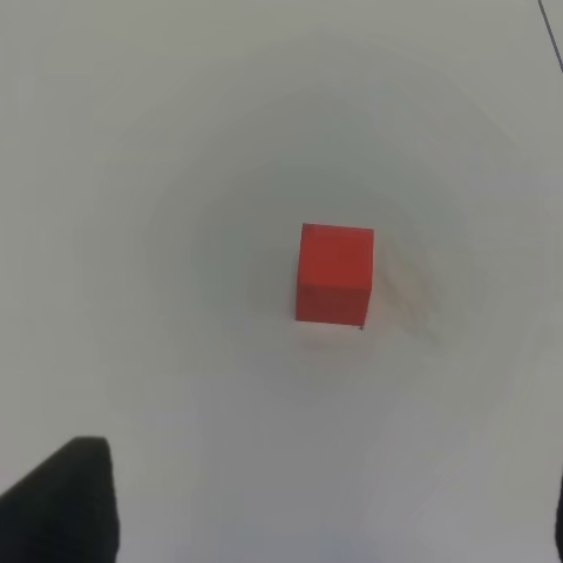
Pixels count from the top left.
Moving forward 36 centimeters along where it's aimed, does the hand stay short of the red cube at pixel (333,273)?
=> Nope
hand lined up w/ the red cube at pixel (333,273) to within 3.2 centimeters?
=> Nope
